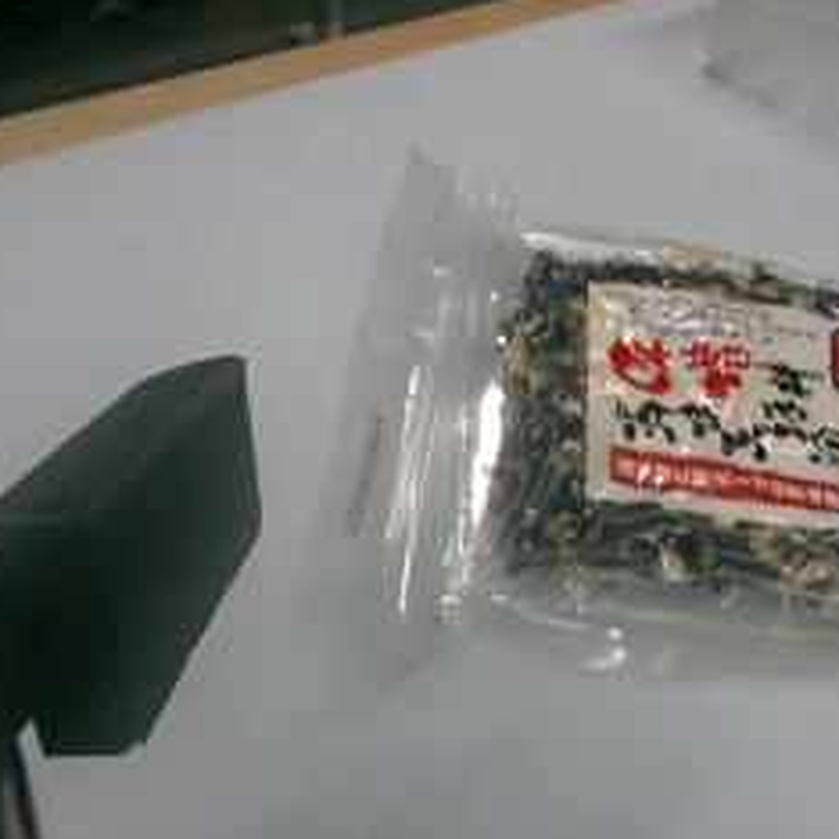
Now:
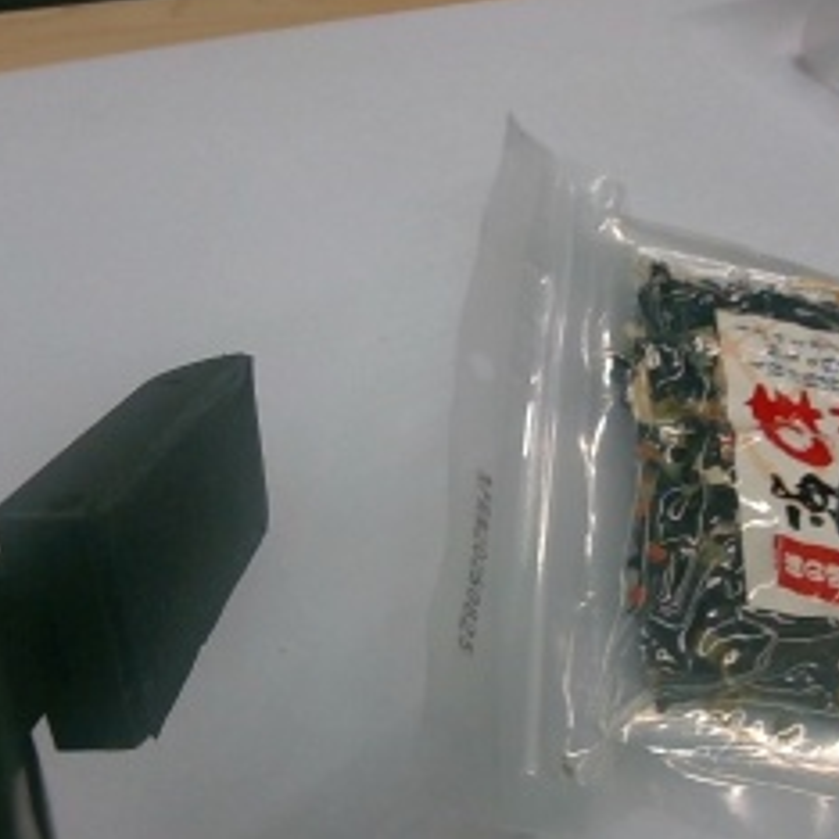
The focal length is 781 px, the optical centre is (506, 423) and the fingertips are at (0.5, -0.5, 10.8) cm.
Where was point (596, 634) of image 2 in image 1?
[462, 523]
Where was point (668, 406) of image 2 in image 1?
[539, 359]
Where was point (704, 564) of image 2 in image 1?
[554, 471]
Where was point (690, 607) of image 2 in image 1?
[541, 503]
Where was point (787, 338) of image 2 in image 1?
[648, 299]
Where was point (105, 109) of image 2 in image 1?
[104, 178]
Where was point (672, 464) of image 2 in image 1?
[535, 400]
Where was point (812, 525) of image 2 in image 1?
[645, 437]
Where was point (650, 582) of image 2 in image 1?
[510, 486]
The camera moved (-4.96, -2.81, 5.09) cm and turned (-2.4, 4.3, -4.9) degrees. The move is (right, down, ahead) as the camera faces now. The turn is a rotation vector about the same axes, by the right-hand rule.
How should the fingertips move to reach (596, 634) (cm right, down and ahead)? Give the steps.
In image 1: (462, 523)
Lens distortion: small
With the camera's turn undone = (462, 523) rotated by (2.4, -4.3, 4.9) degrees = (396, 484)
Parallax in x = 396 - 596 = -200 px
Pixels from centre = 396 - 506 = -110 px
Depth = (focal length * move right - pixels from centre * move ahead) / parallax = (781 * (-4.96) - (-110) * 5.09) / (-200) = (-3873.76 - (-559.9)) / (-200) = -3313.86 / (-200) = 16.6 cm
Right of the camera = (x - centre x) * depth / focal length = (596 - 506) * 16.6 / 781 = 1.9 cm
Down from the camera = (y - centre y) * depth / focal length = (634 - 423) * 16.6 / 781 = 4.5 cm
From the fingertips = (right, down, depth) - fingertips = (1.9, 4.5, 16.6) - (0.5, -0.5, 10.8) = (1.4, 5.0, 5.8) cm
If I closed now, would that point be between the fingertips? no
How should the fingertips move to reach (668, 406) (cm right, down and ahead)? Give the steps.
In image 1: (539, 359)
Lens distortion: small
With the camera's turn undone = (539, 359) rotated by (2.4, -4.3, 4.9) degrees = (487, 327)
Parallax in x = 487 - 668 = -181 px
Pixels from centre = 487 - 506 = -19 px
Depth = (focal length * move right - pixels from centre * move ahead) / parallax = (781 * (-4.96) - (-19) * 5.09) / (-181) = (-3873.76 - (-96.71)) / (-181) = -3777.05 / (-181) = 20.9 cm
Right of the camera = (x - centre x) * depth / focal length = (668 - 506) * 20.9 / 781 = 4.3 cm
Down from the camera = (y - centre y) * depth / focal length = (406 - 423) * 20.9 / 781 = -0.5 cm
From the fingertips = (right, down, depth) - fingertips = (4.3, -0.5, 20.9) - (0.5, -0.5, 10.8) = (3.8, 0.0, 10.1) cm
If I closed now, would that point be between the fingertips? no
